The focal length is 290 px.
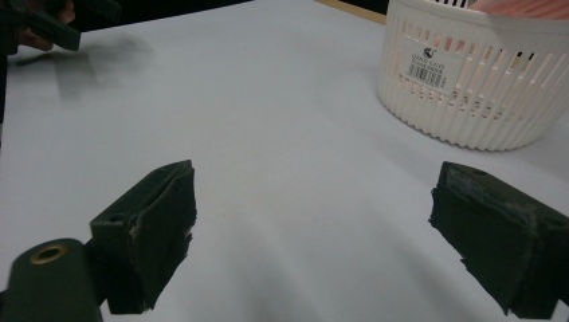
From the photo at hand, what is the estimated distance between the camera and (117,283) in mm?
63

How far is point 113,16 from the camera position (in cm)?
37.4

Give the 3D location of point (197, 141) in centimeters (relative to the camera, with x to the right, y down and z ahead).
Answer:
(-7.4, -1.6, 25.2)

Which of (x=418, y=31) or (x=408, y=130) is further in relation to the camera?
(x=408, y=130)

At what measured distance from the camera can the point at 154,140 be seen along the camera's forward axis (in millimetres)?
255

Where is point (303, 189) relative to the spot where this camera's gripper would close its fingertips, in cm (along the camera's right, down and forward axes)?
(0.5, 1.4, 9.6)

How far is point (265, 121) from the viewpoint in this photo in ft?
0.892

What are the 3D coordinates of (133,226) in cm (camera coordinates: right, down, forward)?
(-3.1, 1.4, 6.0)

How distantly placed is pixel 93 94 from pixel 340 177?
284 millimetres

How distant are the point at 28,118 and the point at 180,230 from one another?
0.309m

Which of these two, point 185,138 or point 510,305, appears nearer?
point 510,305

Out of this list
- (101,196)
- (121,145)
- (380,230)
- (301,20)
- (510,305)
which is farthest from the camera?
(301,20)

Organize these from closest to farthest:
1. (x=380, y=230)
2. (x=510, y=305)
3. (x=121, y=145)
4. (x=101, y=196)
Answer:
(x=510, y=305)
(x=380, y=230)
(x=101, y=196)
(x=121, y=145)

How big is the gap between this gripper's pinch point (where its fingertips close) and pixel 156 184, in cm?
5.6

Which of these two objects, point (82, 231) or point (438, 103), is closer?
point (82, 231)

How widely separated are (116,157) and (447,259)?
250 millimetres

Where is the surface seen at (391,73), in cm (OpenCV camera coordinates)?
(9.4, -7.7, 25.5)

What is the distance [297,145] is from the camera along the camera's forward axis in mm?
244

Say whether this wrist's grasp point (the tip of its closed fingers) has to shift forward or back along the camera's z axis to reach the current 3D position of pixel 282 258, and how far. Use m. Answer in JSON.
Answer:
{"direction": "forward", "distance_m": 0.057}

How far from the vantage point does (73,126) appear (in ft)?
0.897

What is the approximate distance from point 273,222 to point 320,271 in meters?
0.043

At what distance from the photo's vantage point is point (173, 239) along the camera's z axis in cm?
7.7

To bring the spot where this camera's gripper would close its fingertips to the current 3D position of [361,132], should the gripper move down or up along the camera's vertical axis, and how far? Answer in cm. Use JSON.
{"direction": "up", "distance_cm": 3.1}

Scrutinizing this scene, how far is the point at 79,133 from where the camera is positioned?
10.43 inches

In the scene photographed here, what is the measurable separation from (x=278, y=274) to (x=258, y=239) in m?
0.026

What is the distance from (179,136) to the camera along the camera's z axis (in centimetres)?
25.8

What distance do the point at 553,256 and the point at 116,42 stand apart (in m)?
0.520
